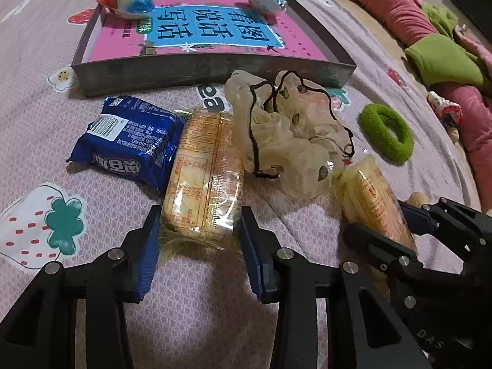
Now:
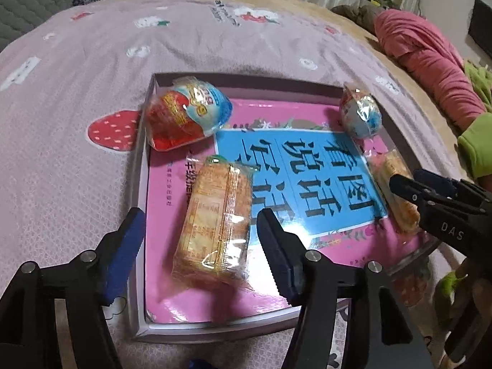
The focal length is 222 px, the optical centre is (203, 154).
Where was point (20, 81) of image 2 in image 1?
[17, 13]
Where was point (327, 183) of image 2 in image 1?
[223, 25]
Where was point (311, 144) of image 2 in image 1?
[216, 11]
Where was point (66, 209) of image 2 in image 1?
[50, 48]
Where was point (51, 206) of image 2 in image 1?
[41, 50]
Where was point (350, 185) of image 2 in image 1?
[246, 29]
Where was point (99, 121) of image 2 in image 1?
[75, 14]
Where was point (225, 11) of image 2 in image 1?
out of view
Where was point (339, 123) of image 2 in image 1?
[249, 5]
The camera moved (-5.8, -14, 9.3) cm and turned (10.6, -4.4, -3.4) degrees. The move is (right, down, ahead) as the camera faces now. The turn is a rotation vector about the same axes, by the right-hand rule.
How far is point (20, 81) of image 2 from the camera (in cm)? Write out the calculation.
In image 1: (17, 13)
Lens distortion: too large to triangulate
Depth ≈ 23.6 cm
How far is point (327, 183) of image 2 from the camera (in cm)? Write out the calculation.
In image 1: (223, 25)
Lens distortion: too large to triangulate
Depth ≈ 17.9 cm
